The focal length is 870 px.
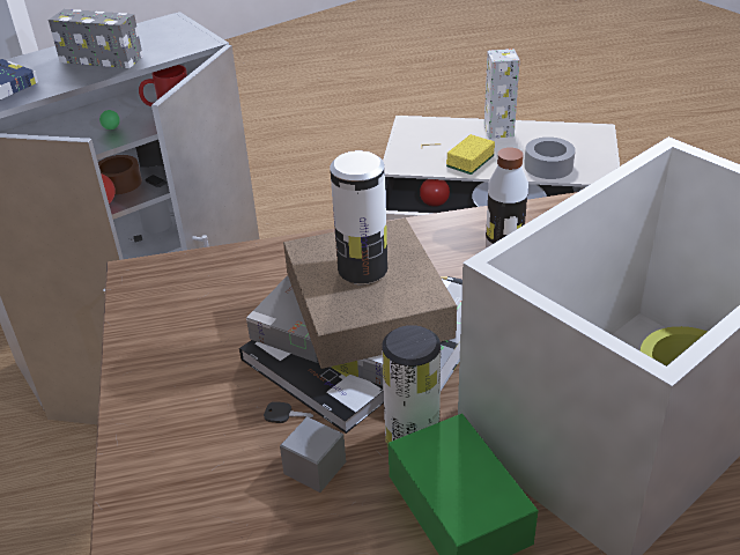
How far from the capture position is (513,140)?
2.180 meters

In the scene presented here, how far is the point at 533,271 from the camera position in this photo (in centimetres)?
78.7

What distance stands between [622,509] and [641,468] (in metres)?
0.057

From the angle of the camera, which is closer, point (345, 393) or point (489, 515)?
point (489, 515)

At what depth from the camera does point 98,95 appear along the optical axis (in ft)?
6.687

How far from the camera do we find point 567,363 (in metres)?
0.682

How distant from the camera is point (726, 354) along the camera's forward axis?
2.162ft

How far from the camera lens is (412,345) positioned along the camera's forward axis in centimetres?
77.6

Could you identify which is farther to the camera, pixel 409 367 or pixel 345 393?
pixel 345 393

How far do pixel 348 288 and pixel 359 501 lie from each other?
220 millimetres

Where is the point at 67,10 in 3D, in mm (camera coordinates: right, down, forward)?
(-635, -560, 1830)

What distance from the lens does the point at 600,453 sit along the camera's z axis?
0.700 meters

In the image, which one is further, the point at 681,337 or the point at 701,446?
the point at 681,337

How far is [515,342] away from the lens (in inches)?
28.39

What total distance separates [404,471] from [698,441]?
25.1 cm

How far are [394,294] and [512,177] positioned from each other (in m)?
0.243

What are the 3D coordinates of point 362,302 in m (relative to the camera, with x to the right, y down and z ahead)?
(-0.008, 0.025, 0.888)

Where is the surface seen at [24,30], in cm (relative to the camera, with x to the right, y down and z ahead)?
(-81.2, -58.1, 205.0)

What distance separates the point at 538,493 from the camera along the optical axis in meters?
0.793

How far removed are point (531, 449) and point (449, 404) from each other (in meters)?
0.145

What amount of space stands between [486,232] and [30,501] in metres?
1.316
